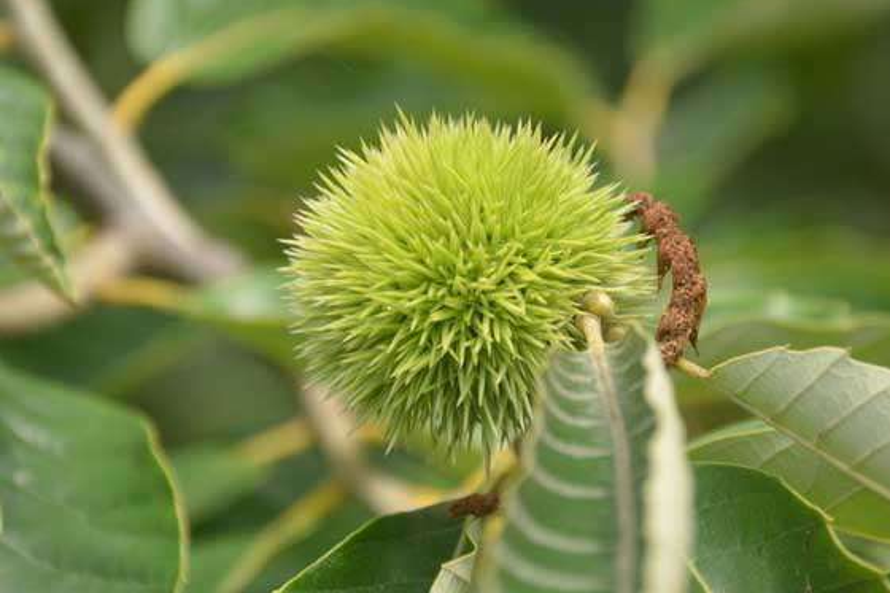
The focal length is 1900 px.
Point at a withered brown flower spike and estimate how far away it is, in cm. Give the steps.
Location: (681, 272)
Edges: (657, 199), (681, 356)
Size in the image = sqrt((681 - 657)^2 + (356 - 199)^2) = 159 px
Actual size ≈ 2.3 cm
Distance from the camera = focal length * actual size / size in the image = 1900 * 2.3 / 159 = 27.5 cm
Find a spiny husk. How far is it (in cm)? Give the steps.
Location: (455, 272)
Edges: (315, 377), (592, 167)
Size in the image = sqrt((592 - 315)^2 + (377 - 167)^2) = 348 px
Actual size ≈ 5.0 cm
Distance from the camera = focal length * actual size / size in the image = 1900 * 5.0 / 348 = 27.3 cm
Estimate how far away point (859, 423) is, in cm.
26.1
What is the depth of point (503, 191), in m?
0.276
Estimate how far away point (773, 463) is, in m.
0.273
